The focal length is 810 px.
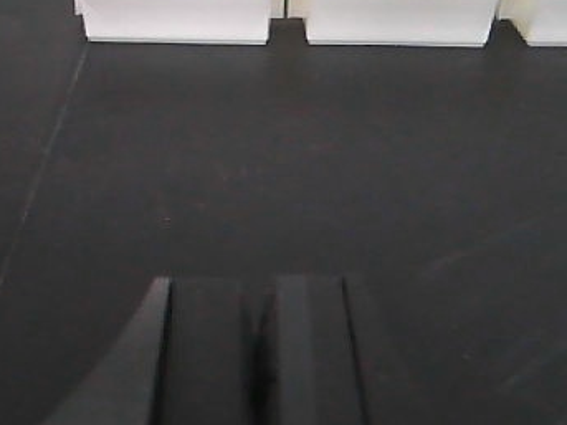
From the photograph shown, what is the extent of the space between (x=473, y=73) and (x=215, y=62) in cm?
17.5

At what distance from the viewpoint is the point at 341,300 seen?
0.340 ft

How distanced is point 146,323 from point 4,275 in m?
0.285

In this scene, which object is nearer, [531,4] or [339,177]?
[339,177]

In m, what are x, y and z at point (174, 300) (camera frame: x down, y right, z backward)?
(0.011, -0.014, -0.106)

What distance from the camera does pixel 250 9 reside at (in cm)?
55.5

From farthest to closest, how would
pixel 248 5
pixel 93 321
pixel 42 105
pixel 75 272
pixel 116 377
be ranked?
pixel 248 5 → pixel 42 105 → pixel 75 272 → pixel 93 321 → pixel 116 377

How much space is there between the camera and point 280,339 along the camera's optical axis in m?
0.095

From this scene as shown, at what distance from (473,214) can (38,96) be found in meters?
0.270

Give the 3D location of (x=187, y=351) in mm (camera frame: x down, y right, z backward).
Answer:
(16, -11, -97)

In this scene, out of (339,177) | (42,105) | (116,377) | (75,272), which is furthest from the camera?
(42,105)

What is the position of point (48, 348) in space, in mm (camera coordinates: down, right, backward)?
(54, -94, -332)

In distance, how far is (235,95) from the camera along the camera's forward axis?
512 millimetres

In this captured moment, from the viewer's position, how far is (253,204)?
0.416 metres

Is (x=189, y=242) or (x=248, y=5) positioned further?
(x=248, y=5)

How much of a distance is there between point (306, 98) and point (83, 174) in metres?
0.154

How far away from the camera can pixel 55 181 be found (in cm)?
42.4

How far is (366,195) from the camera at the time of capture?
428 mm

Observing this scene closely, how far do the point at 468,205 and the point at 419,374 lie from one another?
12.3 centimetres

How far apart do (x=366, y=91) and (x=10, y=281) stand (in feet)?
0.850

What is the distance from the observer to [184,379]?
0.302 ft

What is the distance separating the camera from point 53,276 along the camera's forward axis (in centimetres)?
36.5

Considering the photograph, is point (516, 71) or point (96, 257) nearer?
point (96, 257)
